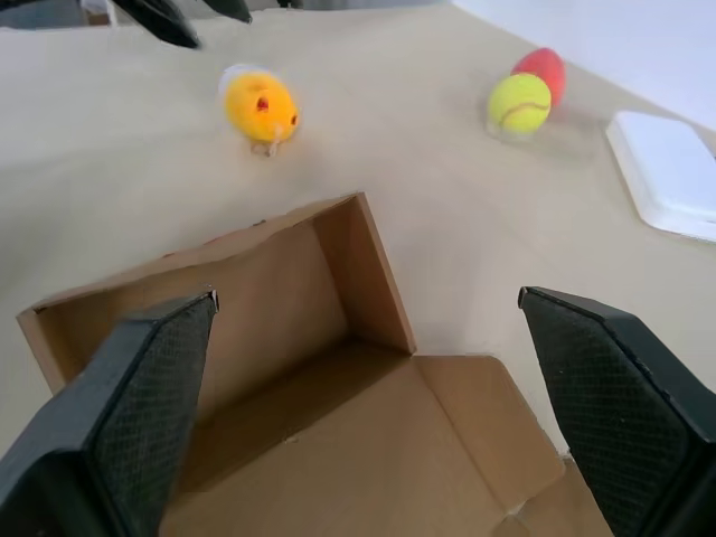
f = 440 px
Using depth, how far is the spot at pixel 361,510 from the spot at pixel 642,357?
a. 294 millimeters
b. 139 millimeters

b

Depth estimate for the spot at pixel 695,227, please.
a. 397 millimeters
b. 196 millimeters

a

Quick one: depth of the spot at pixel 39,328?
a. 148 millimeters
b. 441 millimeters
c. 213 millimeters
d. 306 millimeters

a

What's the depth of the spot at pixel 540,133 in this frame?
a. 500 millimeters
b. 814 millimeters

a

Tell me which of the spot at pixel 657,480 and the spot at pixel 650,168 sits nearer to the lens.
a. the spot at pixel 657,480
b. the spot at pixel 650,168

a

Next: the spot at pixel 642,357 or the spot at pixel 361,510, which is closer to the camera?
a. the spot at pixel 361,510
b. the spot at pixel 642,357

b

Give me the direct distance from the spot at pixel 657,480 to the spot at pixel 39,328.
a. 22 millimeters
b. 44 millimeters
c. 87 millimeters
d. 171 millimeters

d

